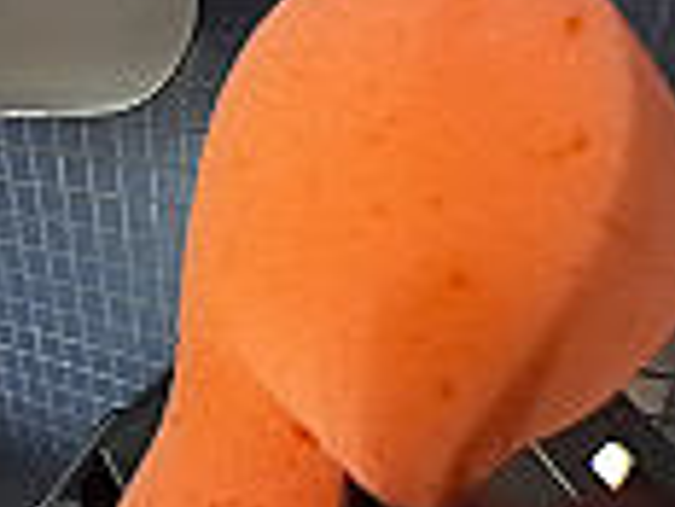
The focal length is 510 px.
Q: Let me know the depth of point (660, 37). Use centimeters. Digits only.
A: 45.0
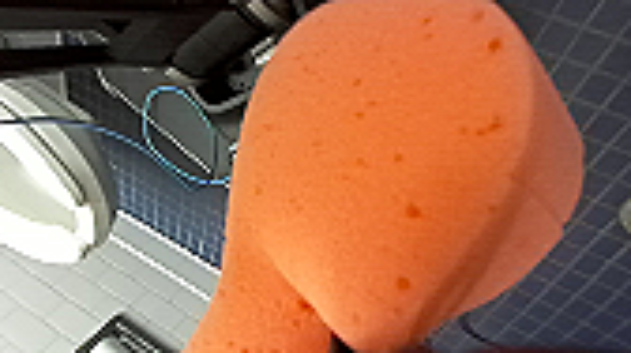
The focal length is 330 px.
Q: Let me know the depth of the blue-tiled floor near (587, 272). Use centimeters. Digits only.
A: 67.0
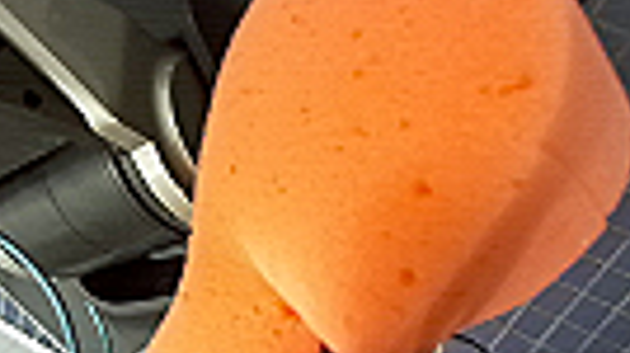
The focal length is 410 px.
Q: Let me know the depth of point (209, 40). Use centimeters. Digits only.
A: 24.1
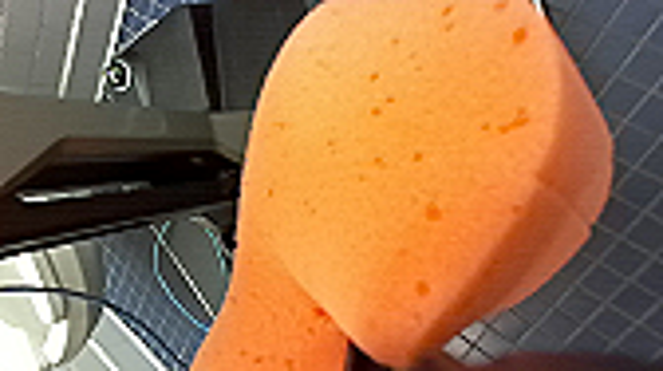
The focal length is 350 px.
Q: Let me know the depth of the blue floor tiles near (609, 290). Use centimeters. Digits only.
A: 55.2
